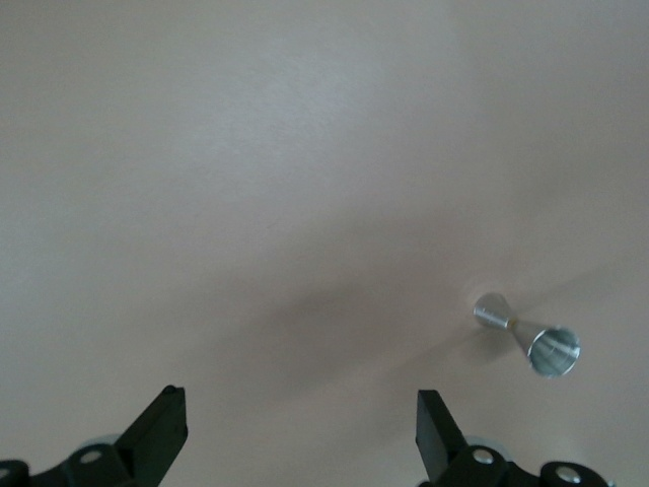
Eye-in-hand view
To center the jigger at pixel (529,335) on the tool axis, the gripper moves 19 cm right and 3 cm down.
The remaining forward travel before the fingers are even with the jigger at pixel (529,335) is 19 cm.
